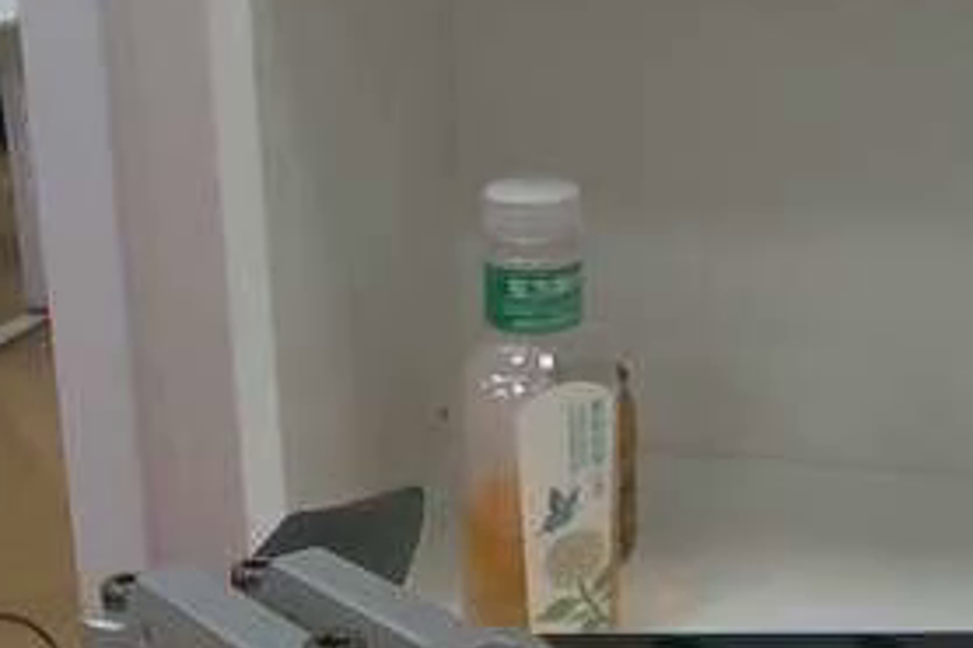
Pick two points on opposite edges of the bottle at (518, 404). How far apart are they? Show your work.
True size ~ 6.2 cm
Opposite edges: (462, 406), (612, 403)
Apparent size = sqrt((612 - 462)**2 + (406 - 403)**2) = 150 px
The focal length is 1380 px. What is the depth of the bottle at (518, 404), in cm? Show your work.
Depth = focal length * true size / apparent size = 1380 * 6.2 / 150 = 57.0 cm
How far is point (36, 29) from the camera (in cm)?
79.7
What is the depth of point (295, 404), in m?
0.57
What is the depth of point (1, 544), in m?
2.20
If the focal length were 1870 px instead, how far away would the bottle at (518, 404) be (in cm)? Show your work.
Depth = focal length * true size / apparent size = 1870 * 6.2 / 150 = 77.3 cm
